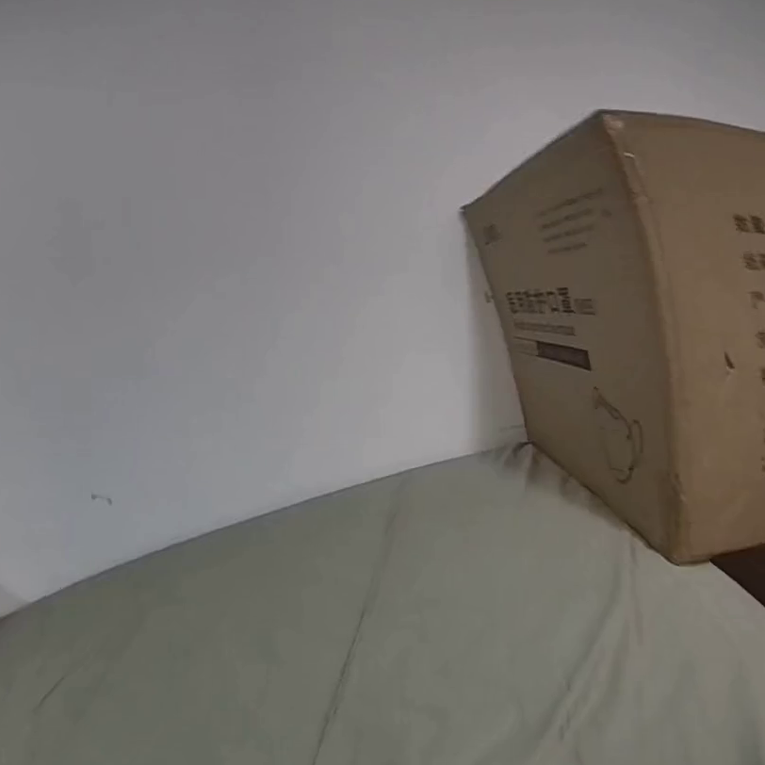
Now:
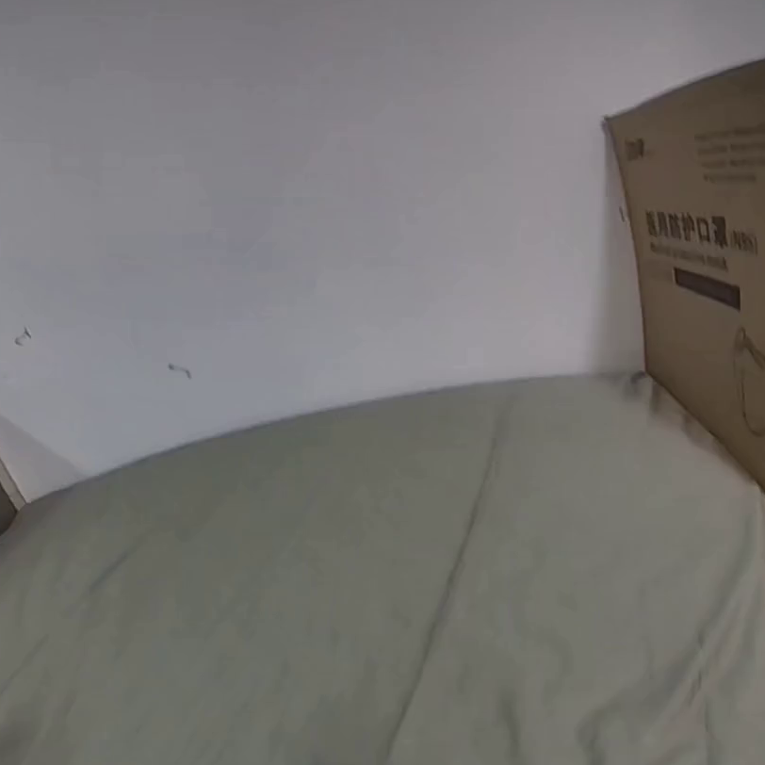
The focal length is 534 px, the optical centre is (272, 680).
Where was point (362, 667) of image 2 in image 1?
[267, 757]
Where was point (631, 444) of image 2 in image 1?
[510, 514]
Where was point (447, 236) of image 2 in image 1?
[329, 344]
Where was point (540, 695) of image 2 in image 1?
[421, 759]
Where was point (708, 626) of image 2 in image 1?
[576, 670]
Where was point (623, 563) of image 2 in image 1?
[497, 628]
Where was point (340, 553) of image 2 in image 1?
[248, 658]
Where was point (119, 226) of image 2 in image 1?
[36, 364]
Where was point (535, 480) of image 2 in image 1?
[420, 565]
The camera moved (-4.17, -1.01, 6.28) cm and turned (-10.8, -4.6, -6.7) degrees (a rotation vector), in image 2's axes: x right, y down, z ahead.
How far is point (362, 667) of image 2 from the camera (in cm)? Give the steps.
Same point in image 1: (267, 757)
Lens distortion: small
With the camera's turn undone = (267, 757) rotated by (10.8, 4.6, 6.7) degrees = (307, 657)
Disparity in x = 307 - 362 = -55 px
Pixels from centre = 307 - 272 = 35 px
Depth = (focal length * move right - pixels from centre * move ahead) / disparity = (534 * (-4.17) - 35 * 6.28) / (-55) = (-2226.78 - 219.8) / (-55) = -2446.58 / (-55) = 44.5 cm
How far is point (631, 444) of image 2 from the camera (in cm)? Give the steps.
Same point in image 1: (510, 514)
Lens distortion: too large to triangulate
Depth by eye ≈ 56.5 cm
